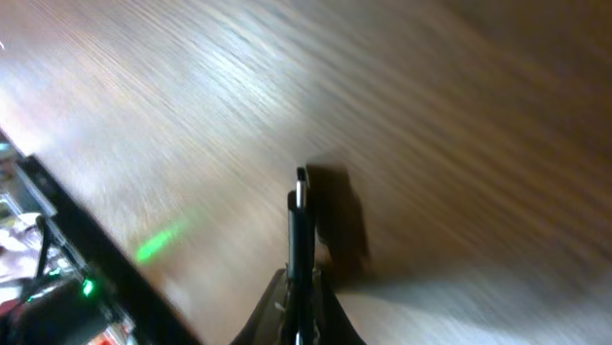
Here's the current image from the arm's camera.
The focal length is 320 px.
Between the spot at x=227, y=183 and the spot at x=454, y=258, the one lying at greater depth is the spot at x=227, y=183.
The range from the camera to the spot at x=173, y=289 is 9.3 inches.
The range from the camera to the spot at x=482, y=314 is 2.4 inches.
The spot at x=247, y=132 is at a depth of 3.2 inches.
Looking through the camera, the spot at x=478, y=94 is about 1.7 inches away.
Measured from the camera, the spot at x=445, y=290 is 2.6 inches away.
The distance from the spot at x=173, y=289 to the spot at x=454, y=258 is 9.0 inches.
